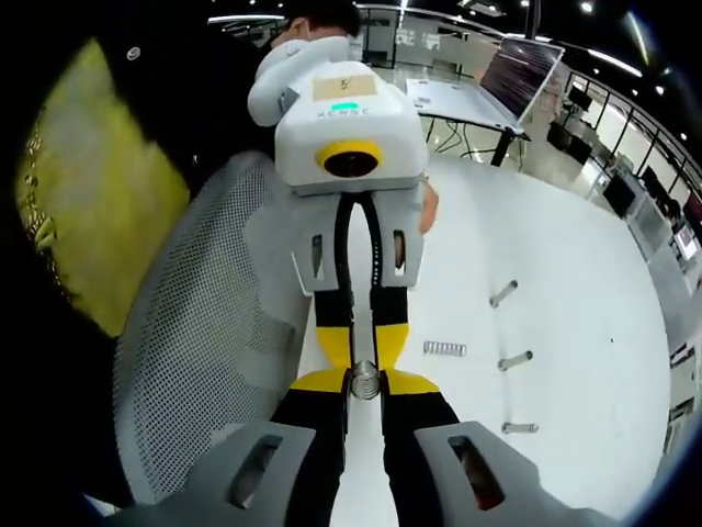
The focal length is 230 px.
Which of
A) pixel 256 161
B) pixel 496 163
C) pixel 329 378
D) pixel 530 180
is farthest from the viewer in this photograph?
pixel 496 163

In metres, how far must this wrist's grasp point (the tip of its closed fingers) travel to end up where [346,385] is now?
0.036

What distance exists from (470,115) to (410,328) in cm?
43.6

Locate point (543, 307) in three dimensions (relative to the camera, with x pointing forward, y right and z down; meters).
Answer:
(0.288, 0.295, 0.064)

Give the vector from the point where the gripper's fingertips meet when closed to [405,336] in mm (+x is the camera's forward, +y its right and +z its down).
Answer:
(11, 23, -20)

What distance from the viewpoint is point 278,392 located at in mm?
247

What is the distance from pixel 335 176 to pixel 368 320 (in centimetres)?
20.8

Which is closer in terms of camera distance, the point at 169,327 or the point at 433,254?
the point at 169,327

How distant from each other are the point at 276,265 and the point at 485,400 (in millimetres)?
309

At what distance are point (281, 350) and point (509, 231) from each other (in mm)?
435

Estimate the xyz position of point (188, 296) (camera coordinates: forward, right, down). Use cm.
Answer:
(16.5, -15.4, 2.5)

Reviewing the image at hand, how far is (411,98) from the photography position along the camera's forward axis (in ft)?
1.341

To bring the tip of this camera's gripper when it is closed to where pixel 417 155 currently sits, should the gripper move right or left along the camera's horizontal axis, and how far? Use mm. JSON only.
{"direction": "right", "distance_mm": 20}

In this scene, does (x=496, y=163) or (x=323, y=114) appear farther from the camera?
(x=496, y=163)

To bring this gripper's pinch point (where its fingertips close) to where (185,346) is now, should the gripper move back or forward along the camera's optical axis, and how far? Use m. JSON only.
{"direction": "forward", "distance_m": 0.028}

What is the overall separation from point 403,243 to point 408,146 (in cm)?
6.5

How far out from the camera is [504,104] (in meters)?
0.373

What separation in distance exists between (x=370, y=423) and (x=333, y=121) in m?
0.262

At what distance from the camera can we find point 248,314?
0.231 meters

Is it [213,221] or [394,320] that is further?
[213,221]

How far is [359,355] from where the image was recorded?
10.08 inches

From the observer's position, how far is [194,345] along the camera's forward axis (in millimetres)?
163

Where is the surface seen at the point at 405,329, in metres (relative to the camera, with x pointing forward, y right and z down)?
(0.136, 0.027, 0.037)

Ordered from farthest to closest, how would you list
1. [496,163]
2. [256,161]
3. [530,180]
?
1. [496,163]
2. [530,180]
3. [256,161]

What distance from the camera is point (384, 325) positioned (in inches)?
5.36

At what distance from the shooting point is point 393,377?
0.321ft

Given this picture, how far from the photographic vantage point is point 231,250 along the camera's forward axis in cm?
21.6
